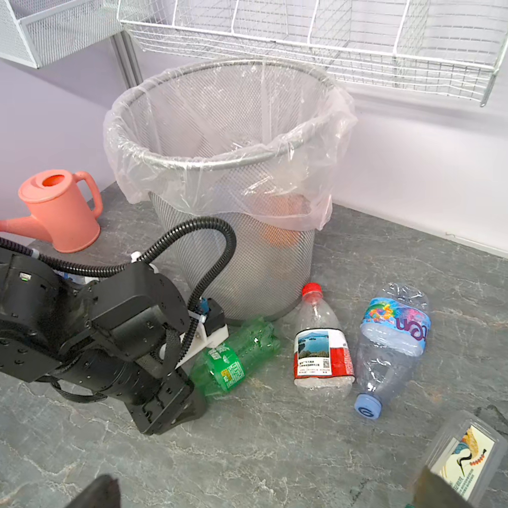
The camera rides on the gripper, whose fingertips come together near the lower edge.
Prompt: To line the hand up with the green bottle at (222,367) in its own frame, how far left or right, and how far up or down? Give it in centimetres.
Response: 5.5 cm to the left; 17.8 cm down

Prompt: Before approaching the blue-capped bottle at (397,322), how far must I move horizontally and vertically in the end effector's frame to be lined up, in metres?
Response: 0.182 m to the right; 0.154 m down

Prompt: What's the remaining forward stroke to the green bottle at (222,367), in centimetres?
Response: ~29.2 cm

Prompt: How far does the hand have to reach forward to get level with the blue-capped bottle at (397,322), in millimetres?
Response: ~358 mm

